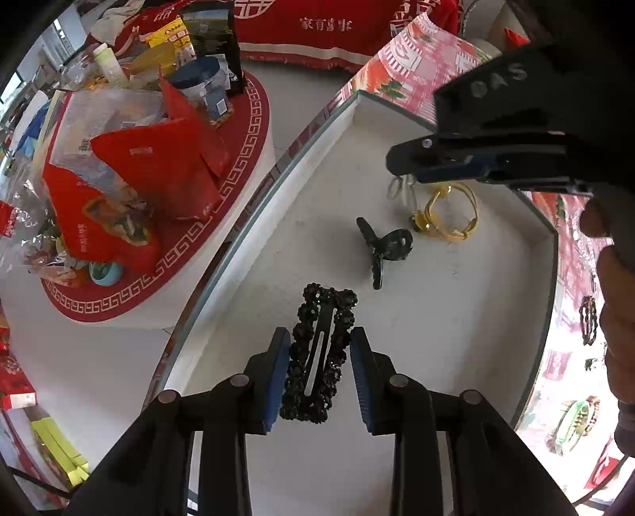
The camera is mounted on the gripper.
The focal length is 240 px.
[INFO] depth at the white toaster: Not in view.
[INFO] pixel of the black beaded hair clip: 318,349
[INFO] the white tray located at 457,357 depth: 13.5 centimeters.
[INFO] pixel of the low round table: 243,151
